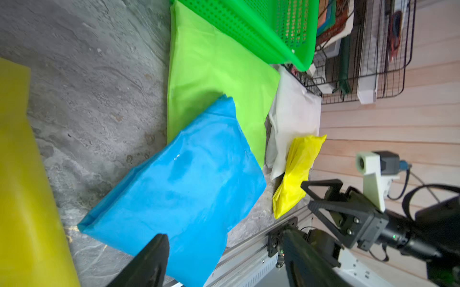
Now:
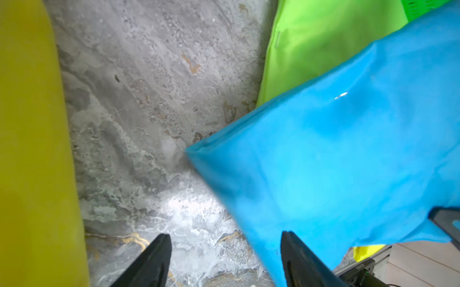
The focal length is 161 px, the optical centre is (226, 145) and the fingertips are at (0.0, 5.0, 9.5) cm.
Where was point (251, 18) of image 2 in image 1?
[155, 80]
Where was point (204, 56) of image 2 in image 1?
[125, 110]
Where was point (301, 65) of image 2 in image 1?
[192, 108]
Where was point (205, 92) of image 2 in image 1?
[129, 130]
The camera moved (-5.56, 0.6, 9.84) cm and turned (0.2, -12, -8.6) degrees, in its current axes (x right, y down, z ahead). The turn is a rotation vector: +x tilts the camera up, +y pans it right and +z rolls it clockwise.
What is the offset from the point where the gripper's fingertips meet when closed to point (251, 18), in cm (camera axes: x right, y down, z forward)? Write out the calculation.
Match in image 1: (155, 80)
Lens distortion: small
Without the rotation = (155, 80) rotated by (-0.2, 12, 8.6) degrees = (202, 78)
Shift in y = 78 - 18 = 60 px
Pixels from centre = 78 - 145 = -67 px
Depth = (focal length * move down - pixels from centre * move ahead) / shift = (161 * 0.6 - (-67) * 9.84) / 60 = (96.6 - (-659.28)) / 60 = 755.88 / 60 = 12.6 cm
Right of the camera: about 1.9 cm
Down from the camera: about -9.3 cm
From the fingertips = (right, down, depth) - fingertips = (1.9, -9.3, 12.6) - (0.0, 5.0, 9.5) = (1.9, -14.3, 3.1) cm
Would the fingertips close on that exact spot? no
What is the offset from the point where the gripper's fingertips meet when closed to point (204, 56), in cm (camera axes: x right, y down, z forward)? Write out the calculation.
Match in image 1: (125, 110)
Lens distortion: small
Without the rotation = (125, 110) rotated by (-0.2, 12, 8.6) degrees = (173, 103)
Shift in y = 103 - 56 = 47 px
Pixels from centre = 103 - 145 = -42 px
Depth = (focal length * move down - pixels from centre * move ahead) / shift = (161 * 0.6 - (-42) * 9.84) / 47 = (96.6 - (-413.28)) / 47 = 509.88 / 47 = 10.8 cm
Right of the camera: about -1.5 cm
Down from the camera: about -5.6 cm
From the fingertips = (right, down, depth) - fingertips = (-1.5, -5.6, 10.8) - (0.0, 5.0, 9.5) = (-1.5, -10.6, 1.3) cm
Would the fingertips close on that exact spot? no
